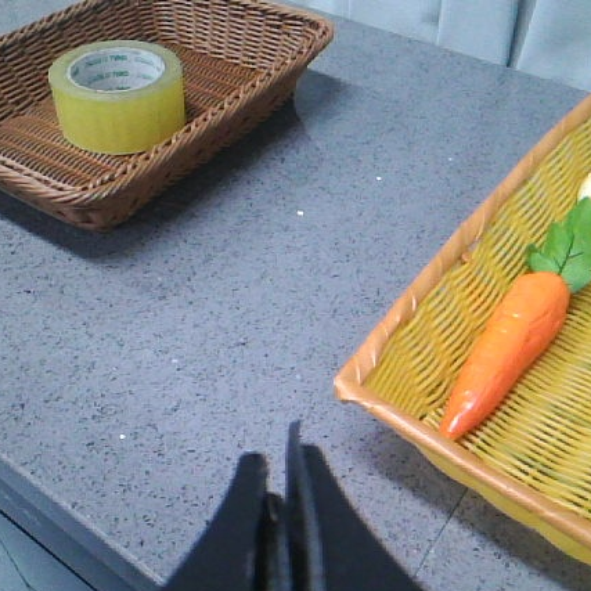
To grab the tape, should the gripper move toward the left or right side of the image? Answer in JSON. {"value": "left"}
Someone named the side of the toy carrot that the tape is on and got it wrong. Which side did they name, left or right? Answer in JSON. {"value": "right"}
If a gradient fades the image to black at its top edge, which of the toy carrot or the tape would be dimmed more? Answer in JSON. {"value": "the tape"}
